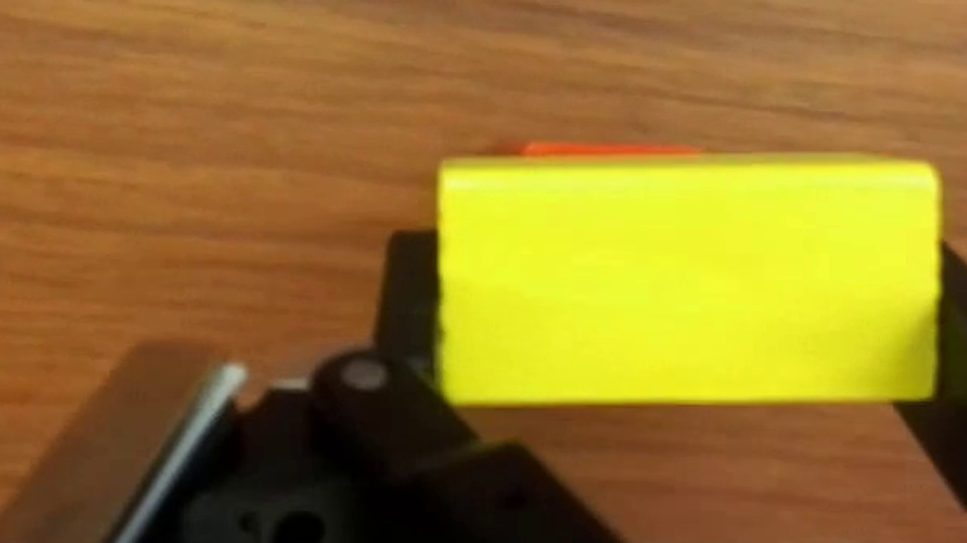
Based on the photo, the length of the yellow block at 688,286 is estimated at 6 centimetres.
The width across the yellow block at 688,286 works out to 3 centimetres.
